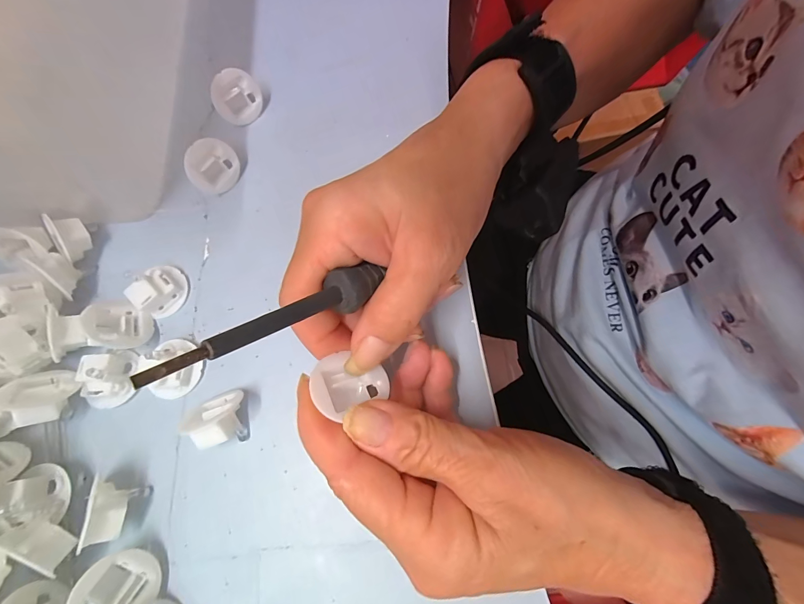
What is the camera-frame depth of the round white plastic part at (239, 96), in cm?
24.3
